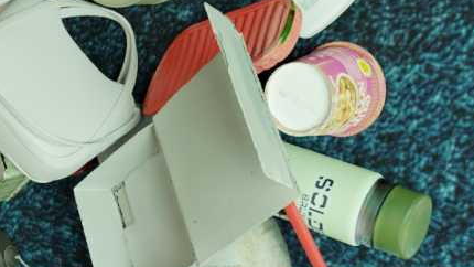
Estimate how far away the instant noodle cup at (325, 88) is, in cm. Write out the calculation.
Edge pixels: (264, 88), (386, 88)
Physical size ≈ 11.8 cm
Apparent size = 386 - 264 = 122 px
Focal length ≈ 1010 px
Distance from the camera = focal length · physical size / apparent size = 1010 · 11.8 / 122 = 97.7 cm
